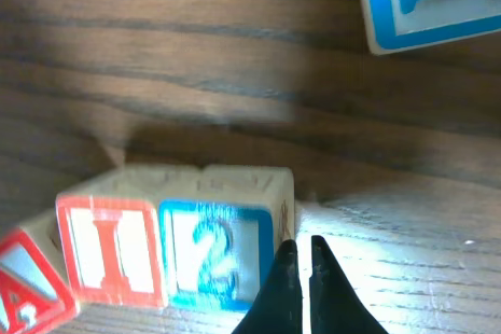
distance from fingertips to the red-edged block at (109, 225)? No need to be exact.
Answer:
5 centimeters.
